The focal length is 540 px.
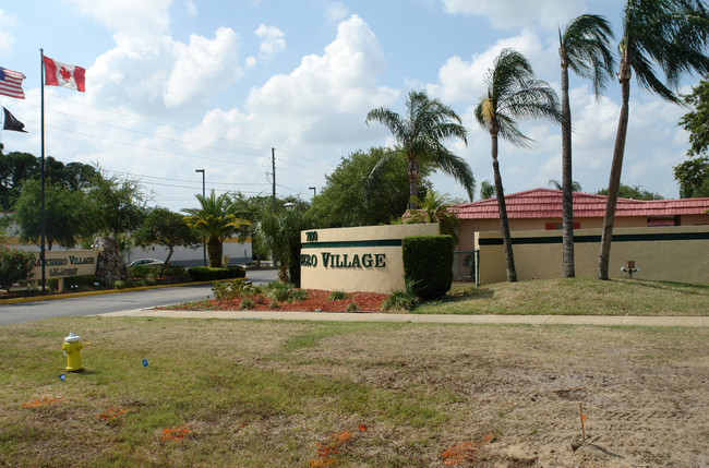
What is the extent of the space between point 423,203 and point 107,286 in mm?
16671

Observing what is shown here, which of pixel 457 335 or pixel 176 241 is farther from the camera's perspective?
pixel 176 241

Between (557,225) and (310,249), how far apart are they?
1115 centimetres

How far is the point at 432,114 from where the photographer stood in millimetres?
23312

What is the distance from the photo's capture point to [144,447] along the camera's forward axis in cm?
501

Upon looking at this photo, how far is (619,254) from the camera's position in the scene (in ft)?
59.1

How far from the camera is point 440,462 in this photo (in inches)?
181

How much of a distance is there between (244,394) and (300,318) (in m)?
7.54

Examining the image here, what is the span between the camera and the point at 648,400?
573 cm

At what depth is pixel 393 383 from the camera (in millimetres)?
6789

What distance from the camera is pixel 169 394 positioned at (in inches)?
258

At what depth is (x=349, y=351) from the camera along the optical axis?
8742 mm

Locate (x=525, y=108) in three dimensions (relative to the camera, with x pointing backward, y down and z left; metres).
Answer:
(-17.84, -4.16, -5.66)

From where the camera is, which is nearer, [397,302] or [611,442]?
[611,442]

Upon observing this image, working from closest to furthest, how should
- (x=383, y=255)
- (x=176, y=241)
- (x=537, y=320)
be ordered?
(x=537, y=320), (x=383, y=255), (x=176, y=241)

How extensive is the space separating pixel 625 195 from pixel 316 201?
49903mm

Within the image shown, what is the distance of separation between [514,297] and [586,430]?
32.2 ft

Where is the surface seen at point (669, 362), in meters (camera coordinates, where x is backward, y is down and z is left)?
(-7.34, 1.75, -4.29)

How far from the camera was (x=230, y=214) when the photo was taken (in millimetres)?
36656

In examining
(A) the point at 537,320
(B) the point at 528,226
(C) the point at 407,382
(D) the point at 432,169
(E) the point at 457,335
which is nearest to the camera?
(C) the point at 407,382

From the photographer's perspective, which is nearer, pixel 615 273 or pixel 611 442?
pixel 611 442

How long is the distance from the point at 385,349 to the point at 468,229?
53.9 feet

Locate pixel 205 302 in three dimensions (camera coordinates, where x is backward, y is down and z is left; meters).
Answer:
(-18.58, 2.37, 5.14)
